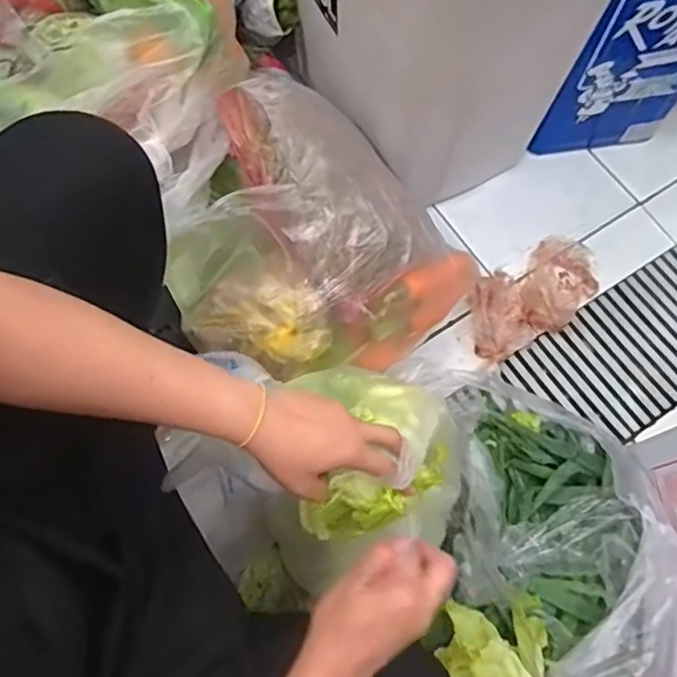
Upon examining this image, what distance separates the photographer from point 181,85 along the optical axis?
0.73m

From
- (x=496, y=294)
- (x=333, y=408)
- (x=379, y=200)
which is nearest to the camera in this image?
(x=333, y=408)

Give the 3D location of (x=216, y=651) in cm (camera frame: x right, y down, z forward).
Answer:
(-10.0, 25.6, 49.8)

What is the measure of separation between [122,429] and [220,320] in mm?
210

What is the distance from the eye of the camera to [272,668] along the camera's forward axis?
1.680ft

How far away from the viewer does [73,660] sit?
1.507ft

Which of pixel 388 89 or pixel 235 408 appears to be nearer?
pixel 235 408

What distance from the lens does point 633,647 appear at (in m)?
0.65

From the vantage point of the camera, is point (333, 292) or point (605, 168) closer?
point (333, 292)

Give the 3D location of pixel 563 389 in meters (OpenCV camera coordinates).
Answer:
(0.341, 0.077, 0.924)

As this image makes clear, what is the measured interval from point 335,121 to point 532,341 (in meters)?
0.46

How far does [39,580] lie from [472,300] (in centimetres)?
71.0

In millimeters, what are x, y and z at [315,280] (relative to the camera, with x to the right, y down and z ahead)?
(-27, -70, 733)

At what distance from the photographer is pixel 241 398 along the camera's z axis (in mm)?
479

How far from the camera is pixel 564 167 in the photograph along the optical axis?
1.06 m

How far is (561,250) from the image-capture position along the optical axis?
39.08 inches

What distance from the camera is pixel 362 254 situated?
2.459 feet

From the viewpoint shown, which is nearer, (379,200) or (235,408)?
(235,408)

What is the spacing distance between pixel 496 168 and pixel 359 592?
793 millimetres

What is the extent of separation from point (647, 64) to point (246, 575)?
92.1 cm

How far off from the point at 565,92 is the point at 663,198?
0.28m

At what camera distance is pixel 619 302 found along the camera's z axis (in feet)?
3.23

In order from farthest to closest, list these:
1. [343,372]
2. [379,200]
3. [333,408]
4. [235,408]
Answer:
1. [379,200]
2. [343,372]
3. [333,408]
4. [235,408]
